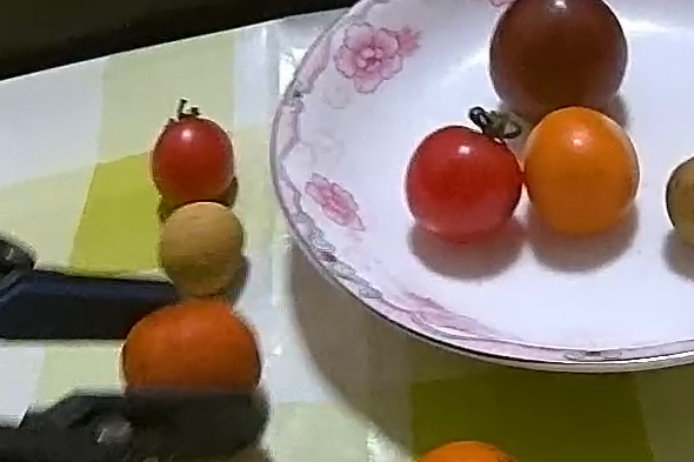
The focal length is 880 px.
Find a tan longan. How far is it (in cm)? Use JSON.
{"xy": [200, 248], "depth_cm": 23.8}
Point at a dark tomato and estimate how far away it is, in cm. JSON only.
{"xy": [558, 51], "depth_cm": 23.6}
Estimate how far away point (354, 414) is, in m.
0.215
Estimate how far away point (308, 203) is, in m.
0.223
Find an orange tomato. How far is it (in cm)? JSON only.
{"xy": [581, 171], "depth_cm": 21.7}
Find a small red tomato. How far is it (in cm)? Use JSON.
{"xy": [193, 159], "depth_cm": 26.1}
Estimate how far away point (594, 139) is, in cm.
21.7
